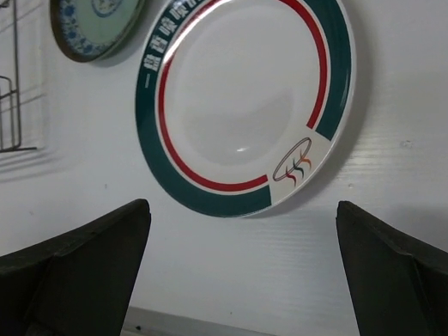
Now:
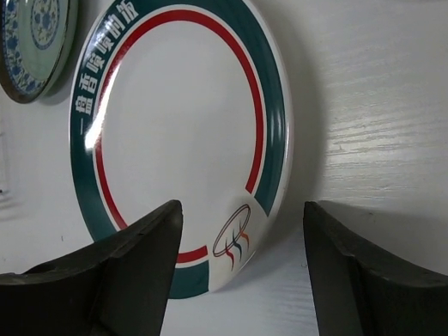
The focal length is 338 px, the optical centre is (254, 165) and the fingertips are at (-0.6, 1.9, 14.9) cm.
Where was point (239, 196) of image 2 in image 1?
[300, 132]
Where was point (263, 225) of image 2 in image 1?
[326, 148]
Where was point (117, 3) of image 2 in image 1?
out of view
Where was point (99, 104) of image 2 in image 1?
[165, 62]
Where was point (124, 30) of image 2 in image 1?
[200, 1]
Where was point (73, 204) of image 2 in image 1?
[126, 152]
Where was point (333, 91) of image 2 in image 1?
[387, 52]
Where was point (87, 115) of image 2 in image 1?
[154, 71]
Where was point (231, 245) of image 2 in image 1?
[292, 169]
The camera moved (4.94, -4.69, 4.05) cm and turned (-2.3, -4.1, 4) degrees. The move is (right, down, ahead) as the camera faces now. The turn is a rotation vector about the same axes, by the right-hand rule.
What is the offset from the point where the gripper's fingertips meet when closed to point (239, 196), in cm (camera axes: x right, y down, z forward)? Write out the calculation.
Same point in image 1: (300, 132)
Lens distortion: small
Without the rotation = (300, 132) rotated by (2.3, 4.1, -4) degrees = (322, 114)
Disparity in x = 322 - 239 = 83 px
Pixels from centre = 322 - 254 = 68 px
Depth = (focal length × move right - pixels from centre × move ahead) / disparity = (338 × 4.94 - 68 × 4.05) / 83 = (1669.72 - 275.4) / 83 = 1394.32 / 83 = 16.8 cm
Right of the camera = (x - centre x) × depth / focal length = (239 - 254) × 16.8 / 338 = -0.7 cm
Down from the camera = (y - centre y) × depth / focal length = (196 - 165) × 16.8 / 338 = 1.5 cm
From the fingertips = (right, down, depth) - fingertips = (-0.7, 1.5, 16.8) - (-0.6, 1.9, 14.9) = (-0.1, -0.4, 1.9) cm
Would the fingertips close on that exact spot? no
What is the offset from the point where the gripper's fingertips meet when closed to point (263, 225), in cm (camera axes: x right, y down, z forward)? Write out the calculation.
Same point in image 1: (326, 148)
Lens distortion: small
Without the rotation = (326, 148) rotated by (2.3, 4.1, -4) degrees = (350, 128)
Disparity in y = 128 - 225 = -97 px
Pixels from centre = 128 - 165 = -37 px
Depth = (focal length × move down - pixels from centre × move ahead) / disparity = (338 × (-4.69) - (-37) × 4.05) / (-97) = (-1585.22 - (-149.85)) / (-97) = -1435.37 / (-97) = 14.8 cm
Right of the camera = (x - centre x) × depth / focal length = (263 - 254) × 14.8 / 338 = 0.4 cm
Down from the camera = (y - centre y) × depth / focal length = (225 - 165) × 14.8 / 338 = 2.6 cm
From the fingertips = (right, down, depth) - fingertips = (0.4, 2.6, 14.8) - (-0.6, 1.9, 14.9) = (1.0, 0.7, -0.1) cm
Would the fingertips close on that exact spot? yes
